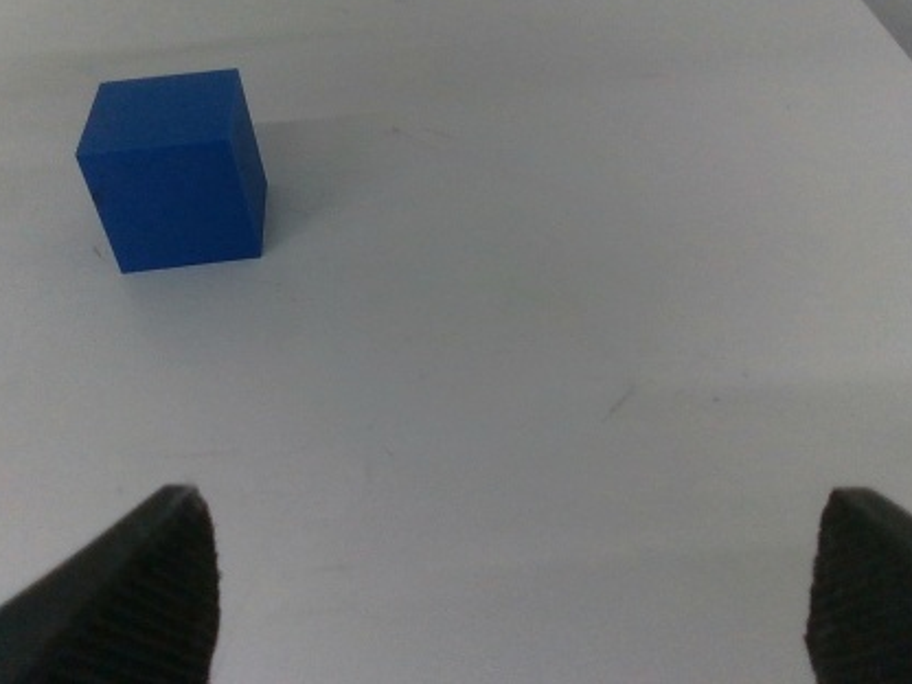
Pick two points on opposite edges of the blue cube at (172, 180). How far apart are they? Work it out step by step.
Actual size: about 7.1 cm
Edge pixels: (160, 77), (183, 267)
Size in pixels = sqrt((183 - 160)^2 + (267 - 77)^2) = 191 px
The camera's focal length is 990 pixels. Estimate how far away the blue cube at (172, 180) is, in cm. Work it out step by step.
Depth = focal length * actual size / size in pixels = 990 * 7.1 / 191 = 36.8 cm
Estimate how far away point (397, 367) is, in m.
0.322
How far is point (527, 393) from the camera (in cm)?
31.0
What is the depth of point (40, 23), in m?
0.541
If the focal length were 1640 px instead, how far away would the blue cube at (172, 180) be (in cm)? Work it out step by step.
Depth = focal length * actual size / size in pixels = 1640 * 7.1 / 191 = 61.0 cm
